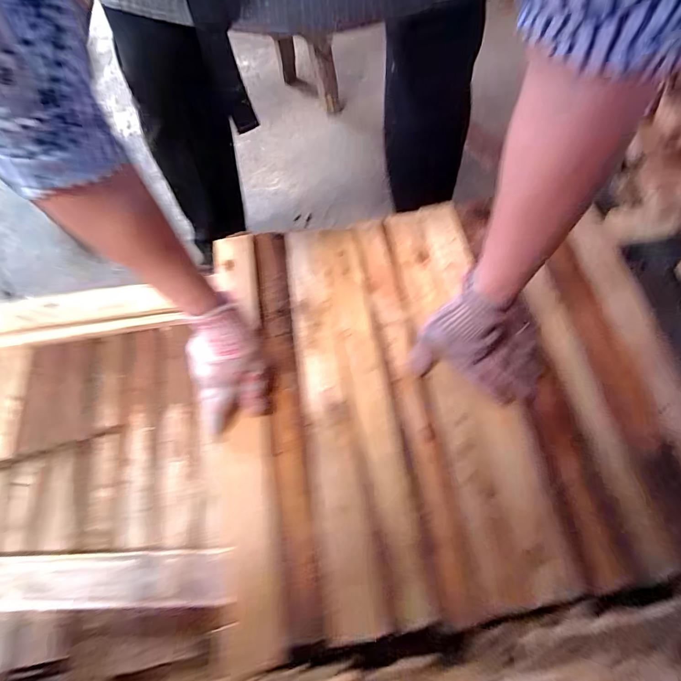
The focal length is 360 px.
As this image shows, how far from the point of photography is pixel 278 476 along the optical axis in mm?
416

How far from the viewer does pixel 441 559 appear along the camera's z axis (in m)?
0.377

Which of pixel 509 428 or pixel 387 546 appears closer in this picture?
pixel 387 546

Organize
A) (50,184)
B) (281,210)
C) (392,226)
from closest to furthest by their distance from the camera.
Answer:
(50,184)
(392,226)
(281,210)

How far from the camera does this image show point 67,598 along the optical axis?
1.339 ft

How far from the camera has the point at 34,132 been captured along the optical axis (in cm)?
24.7

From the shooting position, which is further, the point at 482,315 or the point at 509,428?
the point at 509,428

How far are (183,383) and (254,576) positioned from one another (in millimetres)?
270

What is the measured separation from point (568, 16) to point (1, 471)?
0.728 meters

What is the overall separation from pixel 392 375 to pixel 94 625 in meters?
0.454

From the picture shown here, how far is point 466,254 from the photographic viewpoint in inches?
20.33

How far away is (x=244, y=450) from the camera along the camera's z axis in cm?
43.8

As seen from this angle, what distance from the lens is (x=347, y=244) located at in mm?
529

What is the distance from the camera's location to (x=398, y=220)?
1.789ft

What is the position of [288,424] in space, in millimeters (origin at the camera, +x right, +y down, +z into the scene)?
(-62, 100, 434)

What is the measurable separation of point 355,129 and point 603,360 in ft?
2.937

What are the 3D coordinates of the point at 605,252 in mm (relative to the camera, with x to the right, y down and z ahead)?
(382, -127, 523)

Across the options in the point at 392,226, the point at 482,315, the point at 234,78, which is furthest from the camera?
the point at 392,226

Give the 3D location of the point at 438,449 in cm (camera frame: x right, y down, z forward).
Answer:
(11.3, 12.6, 41.9)

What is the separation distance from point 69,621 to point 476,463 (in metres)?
0.506

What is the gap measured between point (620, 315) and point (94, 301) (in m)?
0.780

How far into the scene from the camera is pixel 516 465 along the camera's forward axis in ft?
1.347

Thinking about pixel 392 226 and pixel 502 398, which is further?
pixel 392 226
